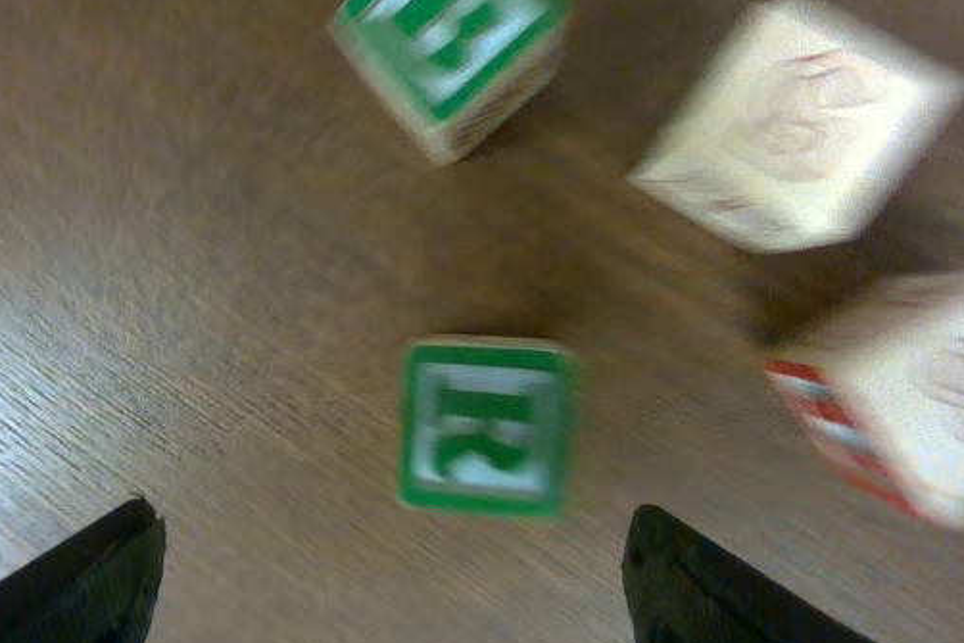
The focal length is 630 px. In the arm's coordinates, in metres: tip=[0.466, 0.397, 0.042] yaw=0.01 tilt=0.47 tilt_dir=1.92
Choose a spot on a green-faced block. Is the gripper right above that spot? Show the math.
Green-faced block: at (486, 384)
Going straight down, the gripper lands at: (405, 501)
Gap right in the image ≈ 0.014 m
Gap up in the image ≈ 0.022 m
Image right, in the arm's axes = (cos(yaw), sin(yaw)) = (cos(0.01), sin(0.01)) = (1.000, 0.010)
Image up, in the arm's axes = (-sin(yaw), cos(yaw)) = (-0.010, 1.000)
Move = gap right × image right + gap up × image up = 0.014 × (1.000, 0.010) + 0.022 × (-0.010, 1.000) = (0.014, 0.022) m
New position = tip + move = (0.466, 0.397) + (0.014, 0.022) = (0.480, 0.419) m
Length of the move = √(0.014² + 0.022²) = 0.026 m
Lined up (within 0.02 m)? 0.026 ≥ 0.02, so no
